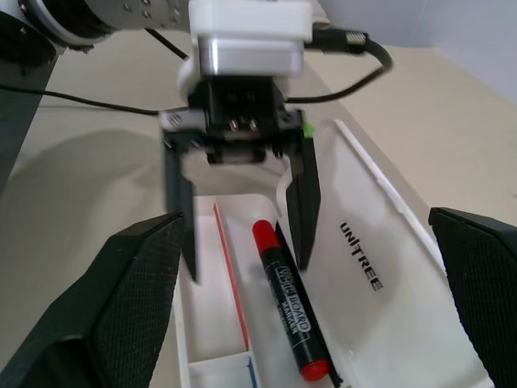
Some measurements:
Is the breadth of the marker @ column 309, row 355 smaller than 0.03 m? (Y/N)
Y.

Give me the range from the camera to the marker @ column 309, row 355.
Depth: 22 cm.

